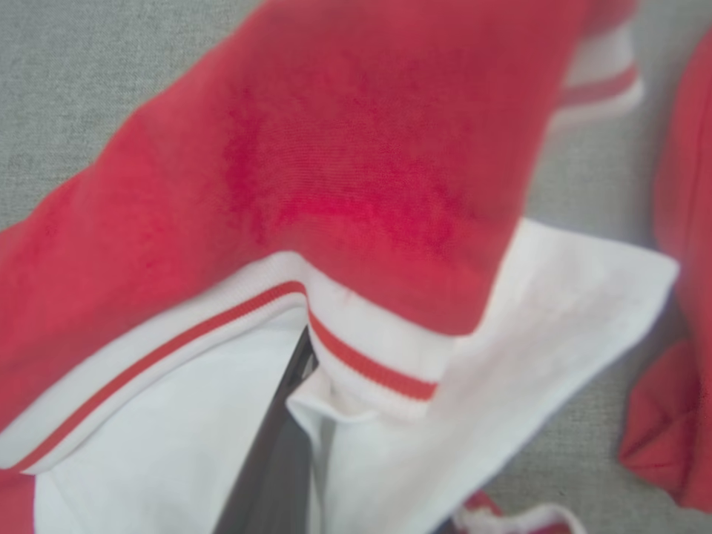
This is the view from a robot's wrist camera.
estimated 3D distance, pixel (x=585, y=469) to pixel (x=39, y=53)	256 millimetres
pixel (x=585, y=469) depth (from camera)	99 millimetres
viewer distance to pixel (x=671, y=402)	99 millimetres
